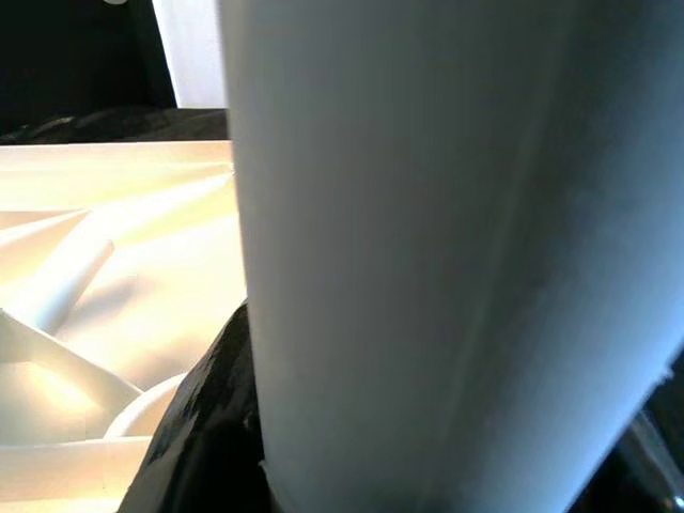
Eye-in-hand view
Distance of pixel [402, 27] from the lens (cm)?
~3.8 cm
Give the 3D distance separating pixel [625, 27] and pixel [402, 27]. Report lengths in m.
~0.019 m
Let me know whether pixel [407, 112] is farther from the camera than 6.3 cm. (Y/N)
N
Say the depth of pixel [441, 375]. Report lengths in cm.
~5.2 cm
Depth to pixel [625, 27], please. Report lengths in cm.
~3.6 cm
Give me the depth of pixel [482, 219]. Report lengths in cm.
~4.4 cm
